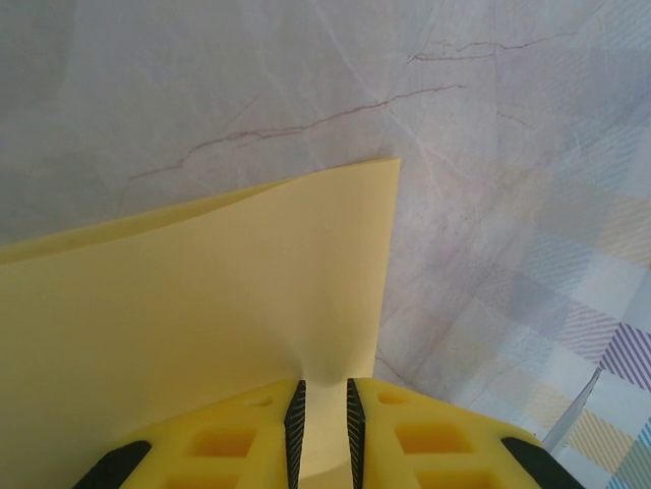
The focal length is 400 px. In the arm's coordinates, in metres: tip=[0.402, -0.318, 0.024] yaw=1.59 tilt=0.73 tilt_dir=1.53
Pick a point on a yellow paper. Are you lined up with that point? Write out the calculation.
Yellow paper: pixel (138, 320)
Spot straight below the gripper: (313, 389)
Error right in the picture ≈ -0.033 m
Error up in the picture ≈ 0.038 m
Picture right, in the arm's axes = (cos(yaw), sin(yaw)) = (cos(1.59), sin(1.59)) = (-0.019, 1.000)
Picture up, in the arm's axes = (-sin(yaw), cos(yaw)) = (-1.000, -0.019)
Move = error right * picture right + error up * picture up = -0.033 * (-0.019, 1.000) + 0.038 * (-1.000, -0.019) = (-0.037, -0.034) m
New position = tip + move = (0.402, -0.318) + (-0.037, -0.034) = (0.365, -0.352) m
Distance to move = sqrt((-0.037)^2 + (-0.034)^2) = 0.050 m
Lined up (within 0.02 m)? 0.050 >= 0.02, so no
